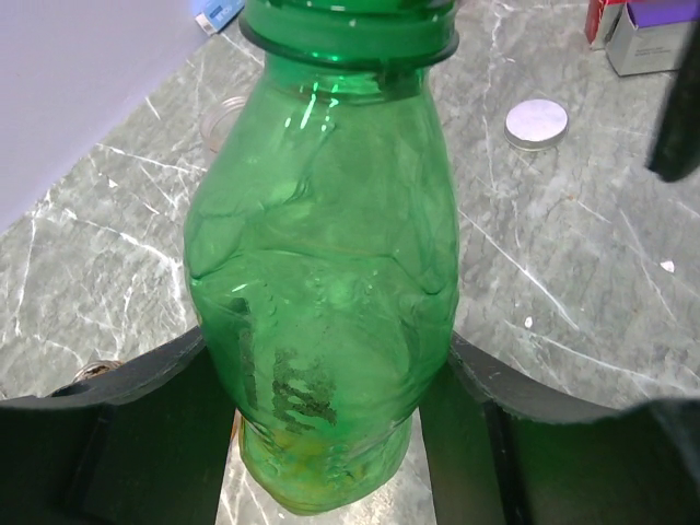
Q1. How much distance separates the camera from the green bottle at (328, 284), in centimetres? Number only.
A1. 7.6

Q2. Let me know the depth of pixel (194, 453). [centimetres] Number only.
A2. 9.8

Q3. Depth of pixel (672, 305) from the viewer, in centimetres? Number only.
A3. 29.2

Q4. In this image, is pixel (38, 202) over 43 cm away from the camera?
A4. yes

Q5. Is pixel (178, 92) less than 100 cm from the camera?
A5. yes

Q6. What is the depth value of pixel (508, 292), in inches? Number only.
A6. 12.8

